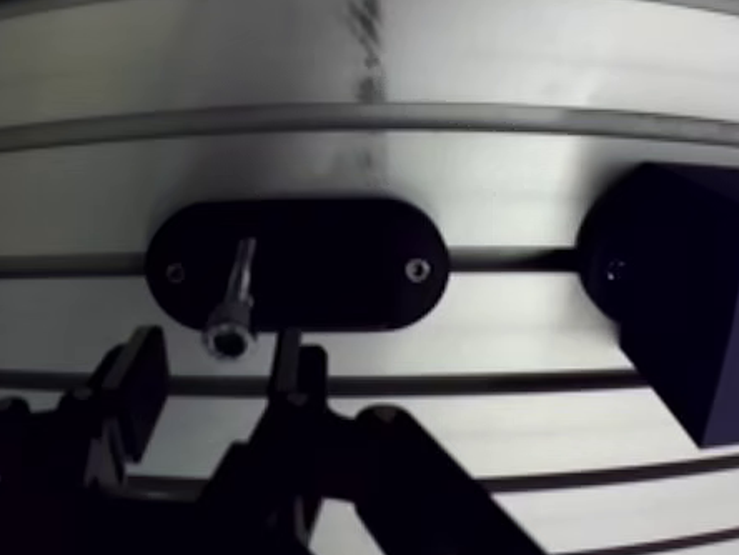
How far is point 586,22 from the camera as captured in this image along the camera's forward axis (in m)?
0.20

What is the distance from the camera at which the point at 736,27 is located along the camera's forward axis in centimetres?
19.6

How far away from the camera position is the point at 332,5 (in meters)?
0.19

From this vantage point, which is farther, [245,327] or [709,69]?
[709,69]

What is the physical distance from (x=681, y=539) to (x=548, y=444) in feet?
0.38

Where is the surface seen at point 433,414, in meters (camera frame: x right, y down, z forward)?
(0.025, 0.053, 0.246)

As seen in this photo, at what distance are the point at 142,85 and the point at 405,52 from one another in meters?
0.09

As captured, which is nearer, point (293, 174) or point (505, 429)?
point (293, 174)

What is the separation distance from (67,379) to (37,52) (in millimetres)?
133

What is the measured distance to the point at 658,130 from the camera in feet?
0.71

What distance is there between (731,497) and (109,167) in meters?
0.32

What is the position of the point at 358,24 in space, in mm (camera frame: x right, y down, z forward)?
(-3, -82, 196)

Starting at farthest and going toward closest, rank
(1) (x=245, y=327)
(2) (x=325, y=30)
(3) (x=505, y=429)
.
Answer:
(3) (x=505, y=429) > (2) (x=325, y=30) > (1) (x=245, y=327)

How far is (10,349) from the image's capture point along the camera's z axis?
0.23 metres

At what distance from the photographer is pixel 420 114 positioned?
21.3 centimetres

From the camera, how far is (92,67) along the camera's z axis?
0.645 feet

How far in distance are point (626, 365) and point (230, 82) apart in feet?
0.60

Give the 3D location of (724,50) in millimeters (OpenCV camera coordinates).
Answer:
(133, -84, 200)

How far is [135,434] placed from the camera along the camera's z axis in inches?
5.58

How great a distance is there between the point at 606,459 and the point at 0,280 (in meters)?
0.26

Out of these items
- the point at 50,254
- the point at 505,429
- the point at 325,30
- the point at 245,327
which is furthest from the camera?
the point at 505,429

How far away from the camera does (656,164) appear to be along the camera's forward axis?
0.21 m
